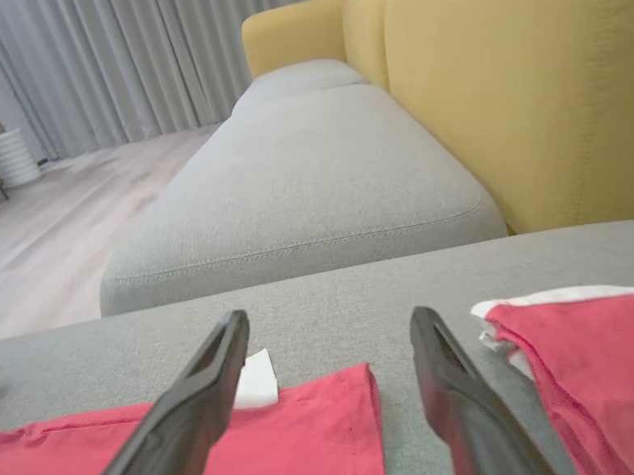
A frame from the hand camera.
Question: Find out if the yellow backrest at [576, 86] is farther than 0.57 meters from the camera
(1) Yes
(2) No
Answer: (2) No

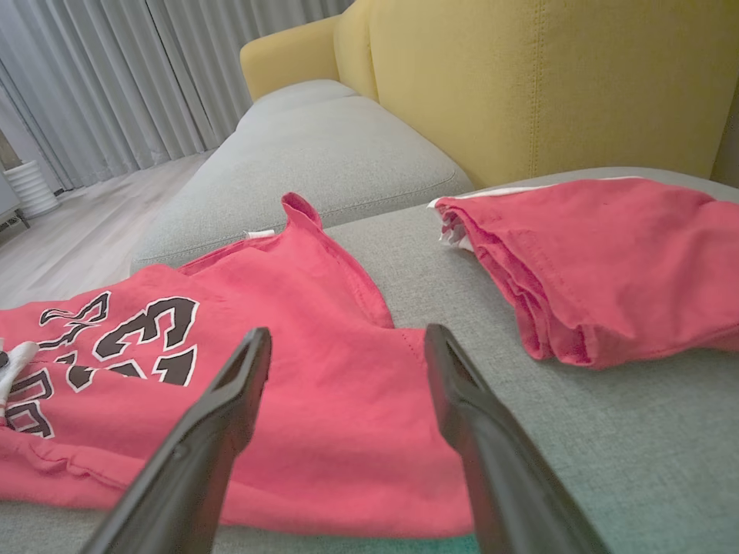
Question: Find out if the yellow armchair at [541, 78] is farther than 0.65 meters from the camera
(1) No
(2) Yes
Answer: (1) No

